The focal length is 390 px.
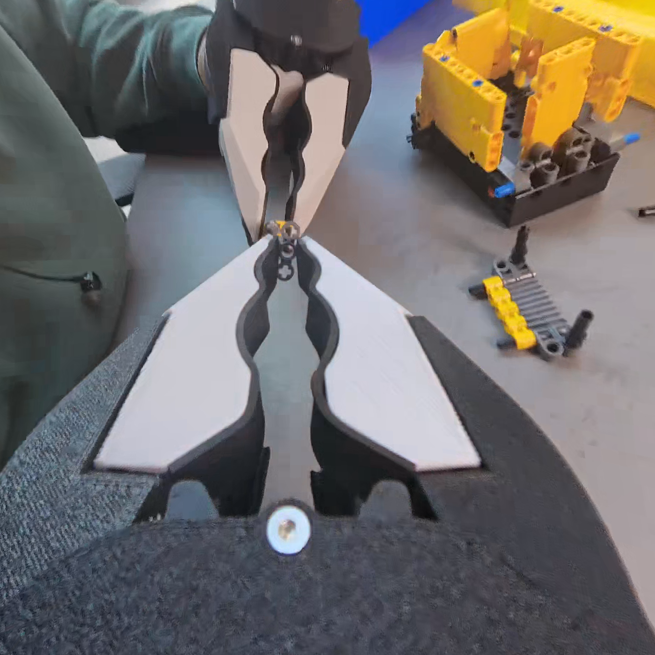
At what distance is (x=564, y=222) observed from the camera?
22.1 centimetres

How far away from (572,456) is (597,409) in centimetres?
2.3

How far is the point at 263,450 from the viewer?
0.196 m

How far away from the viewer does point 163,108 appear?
313 millimetres

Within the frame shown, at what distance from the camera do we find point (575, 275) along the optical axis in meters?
0.206

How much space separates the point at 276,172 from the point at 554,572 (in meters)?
0.293

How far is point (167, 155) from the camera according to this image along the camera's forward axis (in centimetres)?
34.5

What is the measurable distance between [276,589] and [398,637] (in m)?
0.014

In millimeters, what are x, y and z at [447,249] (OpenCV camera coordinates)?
(68, -48, 229)

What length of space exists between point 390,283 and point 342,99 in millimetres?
106

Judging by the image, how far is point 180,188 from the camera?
0.315 metres

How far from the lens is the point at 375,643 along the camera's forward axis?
4.8cm

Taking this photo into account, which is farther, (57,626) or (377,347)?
(377,347)

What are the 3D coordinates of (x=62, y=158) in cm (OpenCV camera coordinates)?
(-18.0, -11.5, 23.5)

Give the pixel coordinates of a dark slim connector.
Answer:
(284, 258)

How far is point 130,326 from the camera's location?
25.4cm
